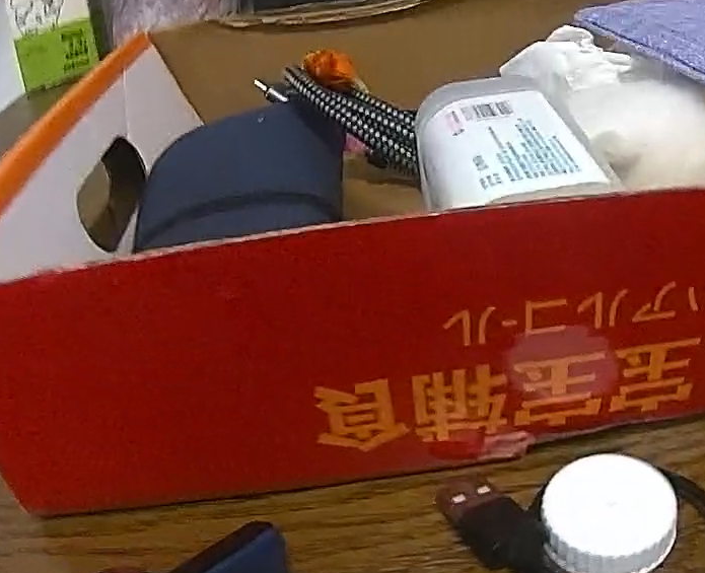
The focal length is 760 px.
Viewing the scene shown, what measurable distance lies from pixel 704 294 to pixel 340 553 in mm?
98

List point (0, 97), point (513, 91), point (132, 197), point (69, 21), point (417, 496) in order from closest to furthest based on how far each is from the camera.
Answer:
point (417, 496) < point (513, 91) < point (132, 197) < point (69, 21) < point (0, 97)

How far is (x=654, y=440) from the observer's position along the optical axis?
0.565 feet

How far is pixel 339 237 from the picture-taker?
0.137m

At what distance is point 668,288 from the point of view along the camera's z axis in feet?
0.474

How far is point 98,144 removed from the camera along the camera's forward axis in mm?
260

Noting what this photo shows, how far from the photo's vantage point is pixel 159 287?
5.61 inches

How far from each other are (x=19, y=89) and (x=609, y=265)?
0.734 metres

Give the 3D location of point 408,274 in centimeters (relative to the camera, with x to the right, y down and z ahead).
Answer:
(1.0, -0.2, 14.2)

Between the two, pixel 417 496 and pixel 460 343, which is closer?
pixel 460 343

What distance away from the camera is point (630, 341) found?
15.2 centimetres

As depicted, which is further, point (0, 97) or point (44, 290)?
point (0, 97)

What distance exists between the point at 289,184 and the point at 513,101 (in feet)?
0.232

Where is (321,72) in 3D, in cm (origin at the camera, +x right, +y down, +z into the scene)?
(-1.2, -6.9, 23.9)

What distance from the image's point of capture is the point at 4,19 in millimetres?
681

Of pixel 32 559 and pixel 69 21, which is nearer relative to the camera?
pixel 32 559

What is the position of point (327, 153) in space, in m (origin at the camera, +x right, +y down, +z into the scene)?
(-0.009, -0.042, 0.242)

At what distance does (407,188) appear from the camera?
30.7 cm

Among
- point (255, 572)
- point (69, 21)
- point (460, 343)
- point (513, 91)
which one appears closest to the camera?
point (255, 572)

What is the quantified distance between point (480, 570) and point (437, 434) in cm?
3.2

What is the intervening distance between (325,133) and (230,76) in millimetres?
126

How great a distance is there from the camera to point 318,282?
14.3 centimetres

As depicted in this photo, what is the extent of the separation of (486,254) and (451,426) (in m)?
0.046
